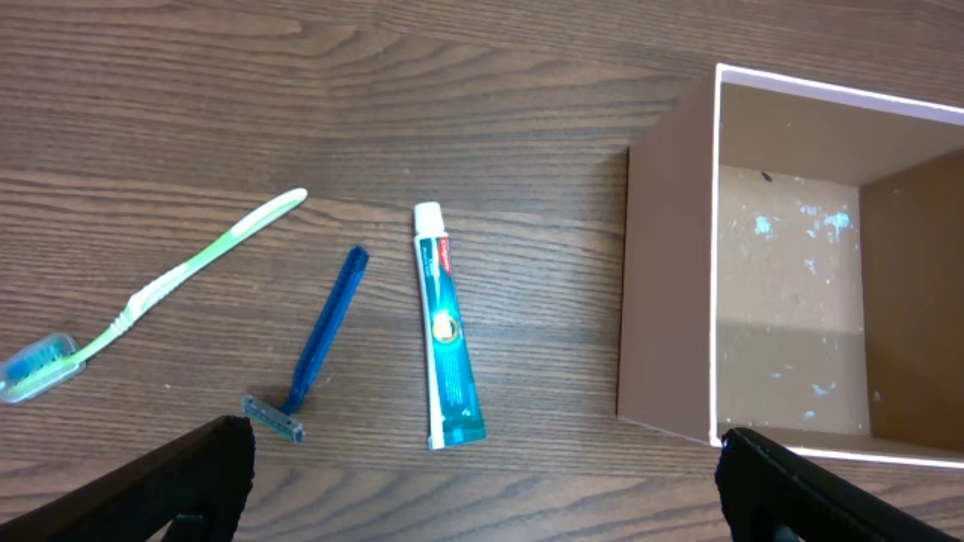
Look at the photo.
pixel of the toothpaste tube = x=445, y=347
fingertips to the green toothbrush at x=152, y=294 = 26.2 cm
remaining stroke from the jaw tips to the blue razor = 16.5 cm
